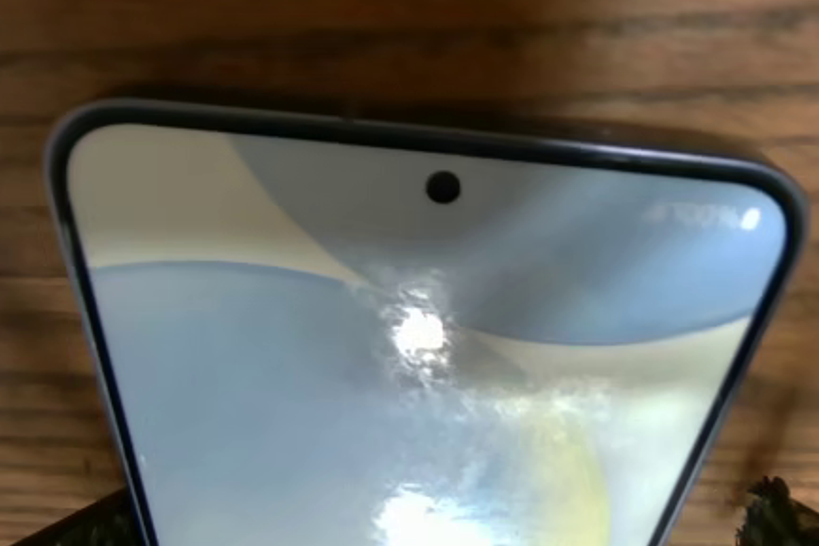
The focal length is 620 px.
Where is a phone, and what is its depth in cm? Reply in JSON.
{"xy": [428, 316], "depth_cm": 7.3}
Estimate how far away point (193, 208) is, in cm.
6.6
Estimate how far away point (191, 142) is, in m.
0.06
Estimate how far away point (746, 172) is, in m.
0.07
